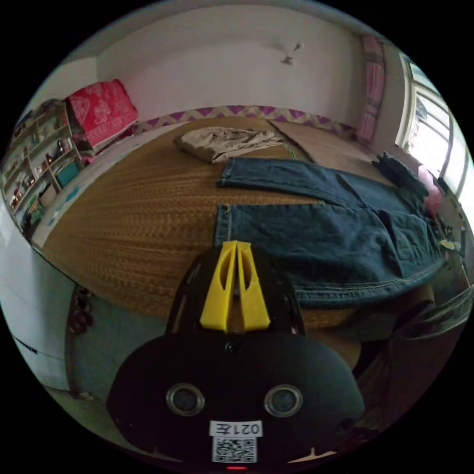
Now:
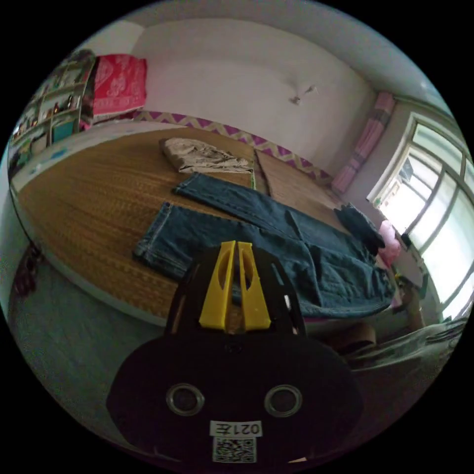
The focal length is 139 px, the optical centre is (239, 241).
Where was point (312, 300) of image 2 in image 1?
[396, 273]
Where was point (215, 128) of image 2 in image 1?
[218, 112]
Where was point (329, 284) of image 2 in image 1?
[402, 251]
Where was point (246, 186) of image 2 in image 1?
[288, 158]
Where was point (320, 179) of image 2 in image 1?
[342, 133]
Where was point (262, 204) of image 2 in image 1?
[313, 173]
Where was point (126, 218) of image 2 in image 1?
[180, 233]
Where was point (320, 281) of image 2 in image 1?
[397, 249]
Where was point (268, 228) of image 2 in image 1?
[335, 201]
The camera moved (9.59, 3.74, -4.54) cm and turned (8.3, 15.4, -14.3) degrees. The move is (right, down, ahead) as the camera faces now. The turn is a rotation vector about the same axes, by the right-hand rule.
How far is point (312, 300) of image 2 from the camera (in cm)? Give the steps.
Match in image 1: (396, 273)
Lens distortion: too large to triangulate
Estimated depth ≈ 33.3 cm
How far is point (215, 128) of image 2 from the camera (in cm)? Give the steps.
Match in image 1: (218, 112)
Lens distortion: too large to triangulate
Estimated depth ≈ 182.4 cm
